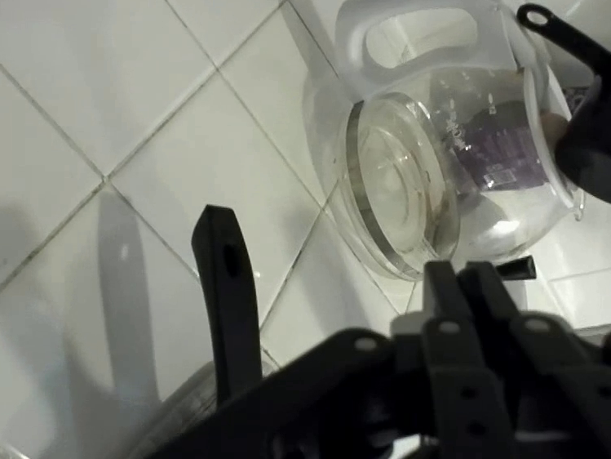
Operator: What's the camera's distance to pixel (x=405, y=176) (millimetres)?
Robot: ~493 mm
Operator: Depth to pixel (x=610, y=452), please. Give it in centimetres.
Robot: ~8.0 cm
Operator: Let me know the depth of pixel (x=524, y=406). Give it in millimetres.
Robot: ~116 mm
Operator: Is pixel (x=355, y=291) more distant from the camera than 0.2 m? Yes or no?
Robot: Yes
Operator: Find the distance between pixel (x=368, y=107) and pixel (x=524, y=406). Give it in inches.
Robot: ~12.9 in
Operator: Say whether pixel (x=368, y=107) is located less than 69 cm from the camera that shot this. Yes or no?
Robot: Yes
